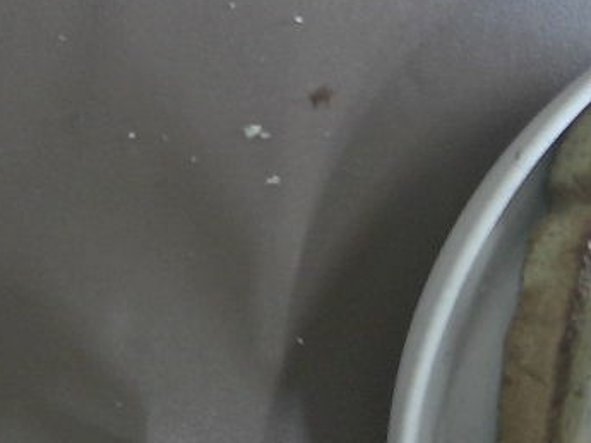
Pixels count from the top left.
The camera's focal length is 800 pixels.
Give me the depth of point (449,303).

Its depth is about 16.5 cm.

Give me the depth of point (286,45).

Its depth is about 15.8 cm.

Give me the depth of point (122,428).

Its depth is about 16.3 cm.

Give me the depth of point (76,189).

Its depth is about 14.8 cm.

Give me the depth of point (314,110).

Its depth is about 16.4 cm.

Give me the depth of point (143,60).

Its depth is about 14.7 cm.

